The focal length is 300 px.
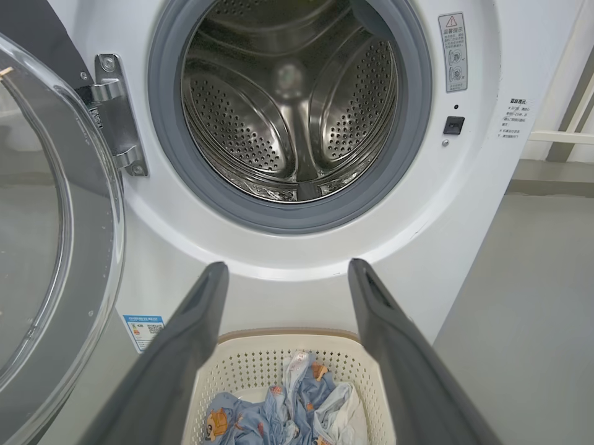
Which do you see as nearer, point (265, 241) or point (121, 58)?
point (121, 58)

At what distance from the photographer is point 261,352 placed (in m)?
0.496

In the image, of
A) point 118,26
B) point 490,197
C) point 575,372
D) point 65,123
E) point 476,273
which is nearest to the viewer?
point 65,123

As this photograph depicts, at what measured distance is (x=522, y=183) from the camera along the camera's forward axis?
46.81 inches

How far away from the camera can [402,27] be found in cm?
29.4

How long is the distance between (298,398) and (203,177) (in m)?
0.350

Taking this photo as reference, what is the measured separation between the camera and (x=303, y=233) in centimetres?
44.1

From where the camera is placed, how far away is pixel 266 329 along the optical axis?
48.1cm

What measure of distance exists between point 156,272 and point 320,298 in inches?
9.85

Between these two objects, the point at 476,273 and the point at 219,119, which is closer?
the point at 219,119

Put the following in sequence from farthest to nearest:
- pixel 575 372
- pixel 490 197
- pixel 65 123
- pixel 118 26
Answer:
pixel 575 372, pixel 490 197, pixel 118 26, pixel 65 123

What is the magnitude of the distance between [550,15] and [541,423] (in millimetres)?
599

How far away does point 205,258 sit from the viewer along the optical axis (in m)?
0.435

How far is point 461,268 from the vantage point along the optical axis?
0.461m

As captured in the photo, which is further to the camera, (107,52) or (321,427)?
(321,427)

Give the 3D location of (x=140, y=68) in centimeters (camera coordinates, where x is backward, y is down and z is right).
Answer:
(-30.4, -15.8, -16.0)

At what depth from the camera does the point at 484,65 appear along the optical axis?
314 millimetres

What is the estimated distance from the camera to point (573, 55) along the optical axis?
1061 mm

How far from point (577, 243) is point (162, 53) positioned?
1.225 m

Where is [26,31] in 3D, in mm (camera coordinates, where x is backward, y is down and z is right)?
(-204, -138, -195)

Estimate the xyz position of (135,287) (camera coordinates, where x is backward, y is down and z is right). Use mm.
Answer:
(-454, 98, -242)

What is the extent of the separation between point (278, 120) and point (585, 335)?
2.666 ft

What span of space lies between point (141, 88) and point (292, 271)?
0.309 meters
